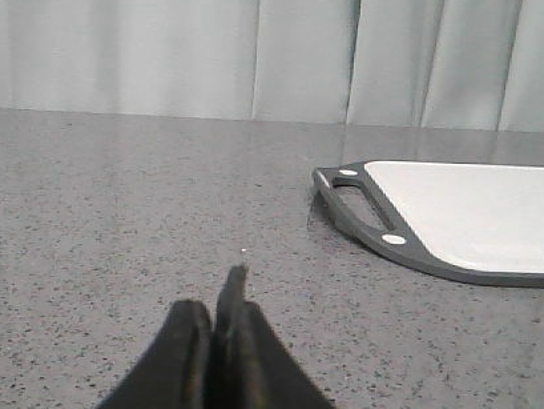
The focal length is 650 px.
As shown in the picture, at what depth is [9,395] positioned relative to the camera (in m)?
0.262

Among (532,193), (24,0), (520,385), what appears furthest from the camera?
(24,0)

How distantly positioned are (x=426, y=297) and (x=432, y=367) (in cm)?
7.2

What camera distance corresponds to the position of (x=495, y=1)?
772 mm

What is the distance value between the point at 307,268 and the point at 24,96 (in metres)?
0.493

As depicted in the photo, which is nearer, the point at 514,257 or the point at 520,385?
the point at 520,385

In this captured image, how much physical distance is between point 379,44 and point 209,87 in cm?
20.3

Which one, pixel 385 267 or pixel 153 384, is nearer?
pixel 153 384

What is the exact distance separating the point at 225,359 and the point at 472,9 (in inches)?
29.30

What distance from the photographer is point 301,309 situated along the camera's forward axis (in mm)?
351

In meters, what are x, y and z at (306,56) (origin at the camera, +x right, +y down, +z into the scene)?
(0.040, -0.172, 0.764)

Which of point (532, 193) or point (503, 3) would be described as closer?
point (532, 193)

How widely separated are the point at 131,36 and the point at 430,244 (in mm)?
452

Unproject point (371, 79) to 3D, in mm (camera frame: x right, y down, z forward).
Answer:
(117, -148, 782)

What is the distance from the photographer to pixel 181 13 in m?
0.729

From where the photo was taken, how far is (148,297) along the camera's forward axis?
1.146 feet

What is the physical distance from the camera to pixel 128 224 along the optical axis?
0.444 meters

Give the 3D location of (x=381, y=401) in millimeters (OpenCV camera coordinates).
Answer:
(46, 83, 282)

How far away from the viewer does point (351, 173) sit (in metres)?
0.578

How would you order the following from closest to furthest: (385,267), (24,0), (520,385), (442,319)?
(520,385), (442,319), (385,267), (24,0)

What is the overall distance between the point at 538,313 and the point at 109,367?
0.232 m

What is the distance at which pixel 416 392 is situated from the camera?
29.0 cm

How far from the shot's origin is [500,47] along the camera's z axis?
2.599 feet
